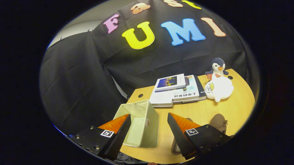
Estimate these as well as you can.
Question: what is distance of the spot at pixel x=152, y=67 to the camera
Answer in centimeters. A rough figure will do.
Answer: 76 cm.

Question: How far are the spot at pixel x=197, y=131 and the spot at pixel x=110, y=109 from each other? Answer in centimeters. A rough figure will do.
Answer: 103 cm.

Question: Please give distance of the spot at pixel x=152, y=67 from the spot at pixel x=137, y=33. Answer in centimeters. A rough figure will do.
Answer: 45 cm.

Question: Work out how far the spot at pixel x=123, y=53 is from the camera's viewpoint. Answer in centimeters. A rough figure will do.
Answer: 74 cm.

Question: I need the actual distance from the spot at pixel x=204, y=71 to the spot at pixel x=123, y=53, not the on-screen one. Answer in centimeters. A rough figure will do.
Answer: 90 cm.

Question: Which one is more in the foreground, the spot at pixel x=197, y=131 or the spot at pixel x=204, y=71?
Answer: The spot at pixel x=197, y=131.

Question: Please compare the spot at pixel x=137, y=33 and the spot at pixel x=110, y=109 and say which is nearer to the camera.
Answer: The spot at pixel x=137, y=33.

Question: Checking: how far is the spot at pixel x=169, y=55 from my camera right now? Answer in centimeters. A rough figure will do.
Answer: 64 cm.

